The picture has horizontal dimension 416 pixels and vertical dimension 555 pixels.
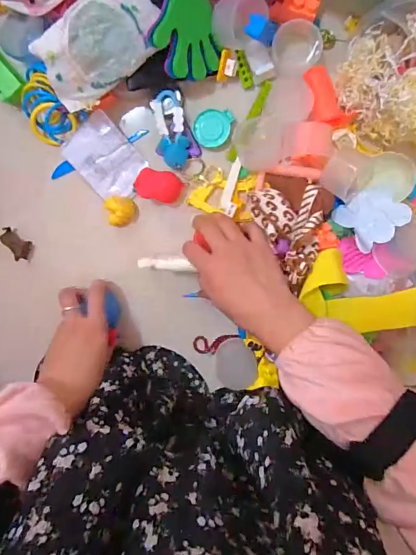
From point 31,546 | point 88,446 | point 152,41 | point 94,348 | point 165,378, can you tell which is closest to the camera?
point 31,546

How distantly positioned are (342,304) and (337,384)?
0.131 m

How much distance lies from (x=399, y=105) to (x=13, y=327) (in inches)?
22.35

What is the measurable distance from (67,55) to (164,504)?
0.392m

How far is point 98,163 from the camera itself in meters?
0.436

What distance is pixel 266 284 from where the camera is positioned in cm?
35.7

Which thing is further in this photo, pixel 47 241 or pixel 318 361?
pixel 47 241

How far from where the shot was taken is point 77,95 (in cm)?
37.7

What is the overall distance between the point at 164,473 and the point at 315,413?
0.429ft

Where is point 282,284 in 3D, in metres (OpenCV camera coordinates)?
(0.070, 0.005, 0.365)

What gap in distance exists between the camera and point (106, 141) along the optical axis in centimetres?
42.9

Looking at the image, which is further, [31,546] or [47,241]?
[47,241]

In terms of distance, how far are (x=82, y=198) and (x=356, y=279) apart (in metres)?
0.397

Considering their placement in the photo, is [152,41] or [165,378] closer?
[152,41]

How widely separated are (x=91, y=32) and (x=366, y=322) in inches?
15.93

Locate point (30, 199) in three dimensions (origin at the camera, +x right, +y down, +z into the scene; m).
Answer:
(-0.253, -0.114, 0.536)

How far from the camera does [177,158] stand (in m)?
0.427

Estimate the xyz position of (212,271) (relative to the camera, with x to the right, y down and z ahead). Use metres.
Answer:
(0.004, -0.007, 0.379)

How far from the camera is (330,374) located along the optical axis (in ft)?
1.019

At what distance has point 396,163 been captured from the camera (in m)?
0.401

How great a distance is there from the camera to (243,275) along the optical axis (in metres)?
0.364

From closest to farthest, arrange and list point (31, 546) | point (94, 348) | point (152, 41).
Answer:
point (31, 546) < point (152, 41) < point (94, 348)

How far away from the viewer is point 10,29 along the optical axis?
41.6 cm
